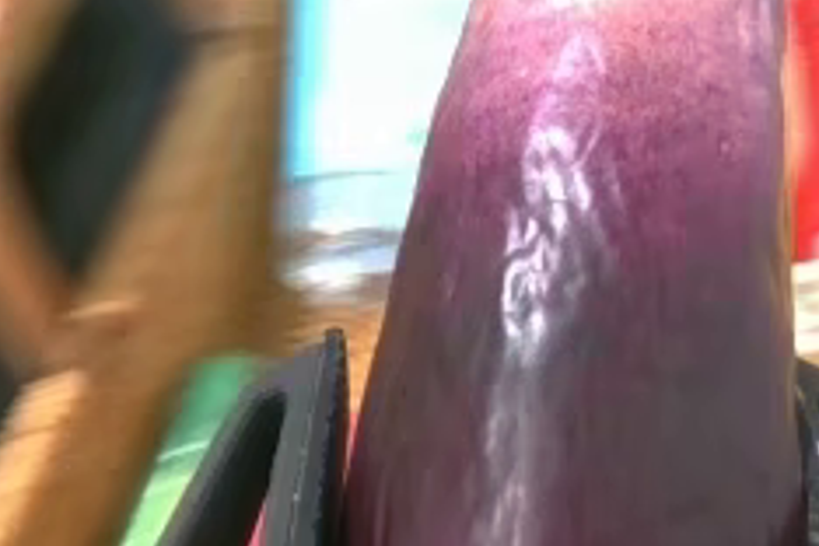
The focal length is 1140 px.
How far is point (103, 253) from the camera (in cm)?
34.9
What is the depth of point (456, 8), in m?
0.283
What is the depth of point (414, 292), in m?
0.102
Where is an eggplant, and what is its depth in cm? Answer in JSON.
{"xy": [575, 484], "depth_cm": 8.8}
